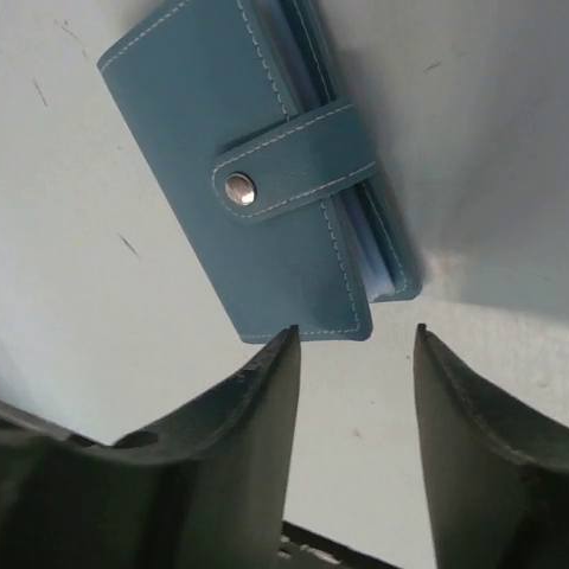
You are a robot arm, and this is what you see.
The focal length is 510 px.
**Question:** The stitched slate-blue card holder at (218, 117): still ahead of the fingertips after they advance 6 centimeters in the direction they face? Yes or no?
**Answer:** No.

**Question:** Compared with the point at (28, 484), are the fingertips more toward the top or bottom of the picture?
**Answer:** Top.

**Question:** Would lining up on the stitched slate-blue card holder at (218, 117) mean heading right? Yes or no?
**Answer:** No.

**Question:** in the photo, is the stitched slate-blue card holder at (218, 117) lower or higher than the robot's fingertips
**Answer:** Higher.

